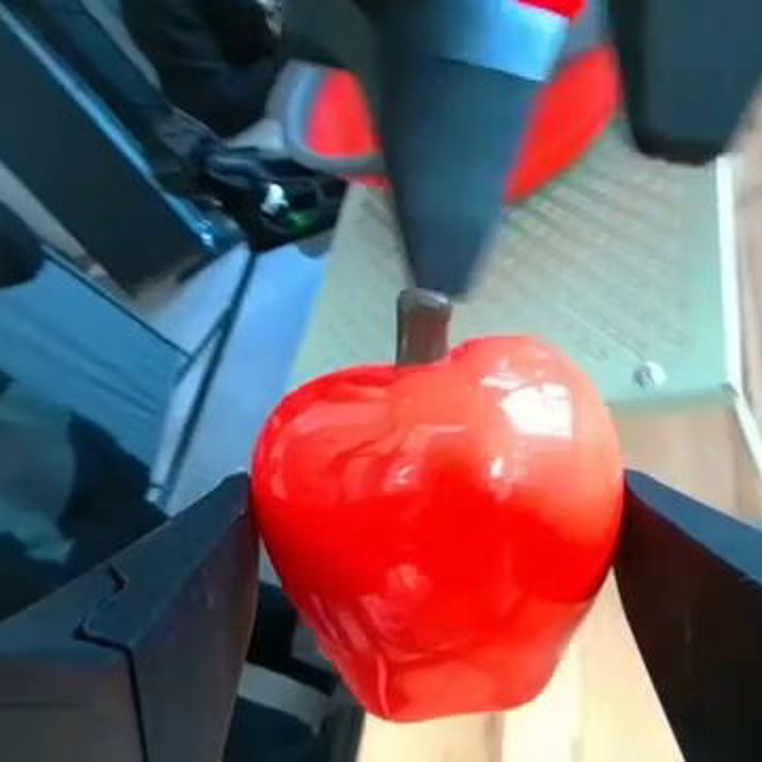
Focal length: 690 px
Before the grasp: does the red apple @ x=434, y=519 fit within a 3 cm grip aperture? No
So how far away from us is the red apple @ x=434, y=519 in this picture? About 8.4 cm
